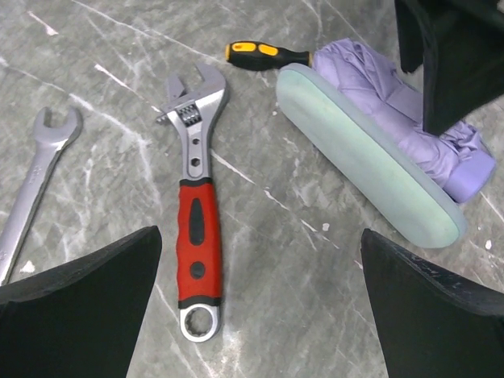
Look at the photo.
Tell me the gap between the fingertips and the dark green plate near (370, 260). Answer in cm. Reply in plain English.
This photo doesn't show any dark green plate.

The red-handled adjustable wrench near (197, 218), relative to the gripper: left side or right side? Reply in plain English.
Hmm, left.

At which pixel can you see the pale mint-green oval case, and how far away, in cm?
(368, 165), 25.6 cm

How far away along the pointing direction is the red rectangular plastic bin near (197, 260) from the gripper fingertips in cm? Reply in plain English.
I can't answer that: there isn't a red rectangular plastic bin in the photo.

